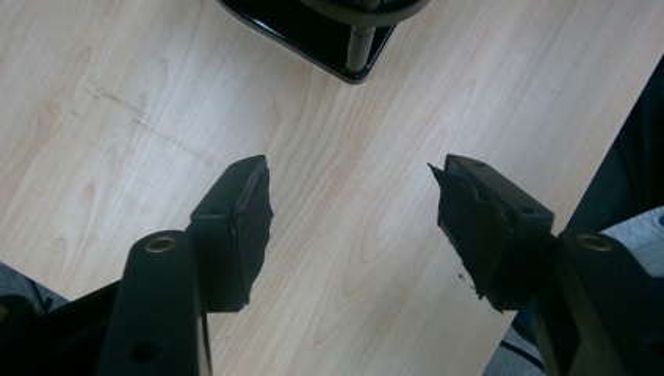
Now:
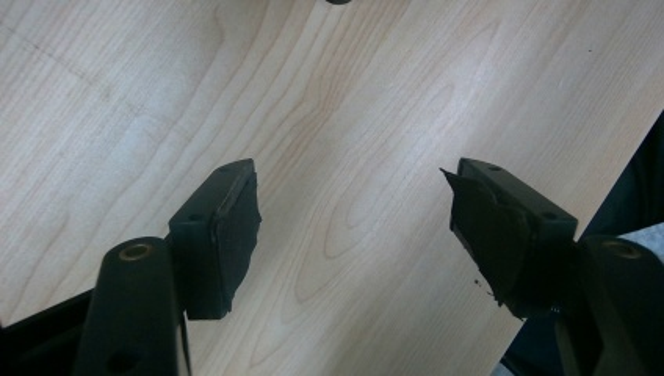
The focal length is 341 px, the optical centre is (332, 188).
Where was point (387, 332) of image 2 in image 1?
[413, 316]
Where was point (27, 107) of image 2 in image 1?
[163, 176]
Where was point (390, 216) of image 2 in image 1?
[407, 230]
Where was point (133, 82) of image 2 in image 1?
[225, 153]
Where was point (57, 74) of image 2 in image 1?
[179, 153]
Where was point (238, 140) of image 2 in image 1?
[296, 185]
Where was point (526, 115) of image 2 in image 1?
[505, 145]
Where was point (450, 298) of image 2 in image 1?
[458, 288]
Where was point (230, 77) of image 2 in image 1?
[287, 143]
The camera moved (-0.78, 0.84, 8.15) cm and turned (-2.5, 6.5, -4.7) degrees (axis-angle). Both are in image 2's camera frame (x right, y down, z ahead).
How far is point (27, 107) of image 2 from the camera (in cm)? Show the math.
In image 1: (163, 176)
Lens distortion: small
Without the rotation = (163, 176) rotated by (2.5, -6.5, 4.7) degrees = (113, 143)
Shift in x = 113 - 27 = 86 px
Pixels from centre = 113 - 332 = -219 px
Depth = (focal length * move right - pixels from centre * move ahead) / shift = (341 * (-0.78) - (-219) * 8.15) / 86 = (-265.98 - (-1784.85)) / 86 = 1518.87 / 86 = 17.7 cm
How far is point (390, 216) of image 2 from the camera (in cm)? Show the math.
In image 1: (407, 230)
Lens distortion: small
Without the rotation = (407, 230) rotated by (2.5, -6.5, 4.7) degrees = (364, 219)
Shift in x = 364 - 390 = -26 px
Pixels from centre = 364 - 332 = 32 px
Depth = (focal length * move right - pixels from centre * move ahead) / shift = (341 * (-0.78) - 32 * 8.15) / (-26) = (-265.98 - 260.8) / (-26) = -526.78 / (-26) = 20.3 cm
